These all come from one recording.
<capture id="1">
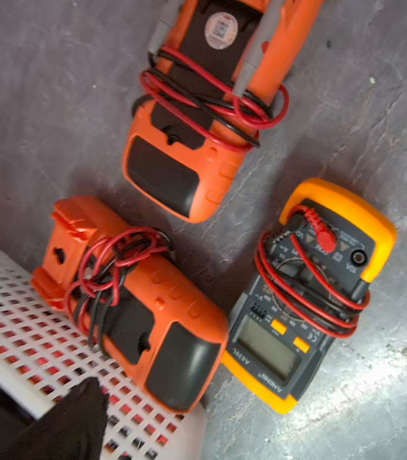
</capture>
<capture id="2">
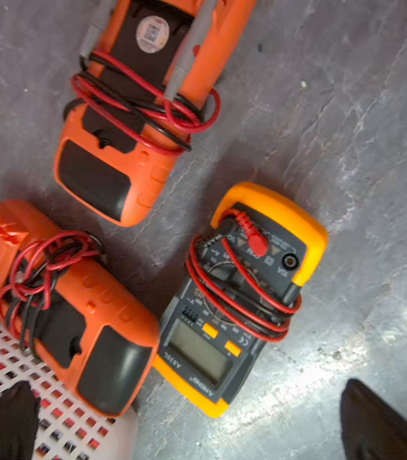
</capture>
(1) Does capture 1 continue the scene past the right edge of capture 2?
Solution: No
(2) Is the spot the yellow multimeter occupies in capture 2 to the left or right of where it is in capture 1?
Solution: Left
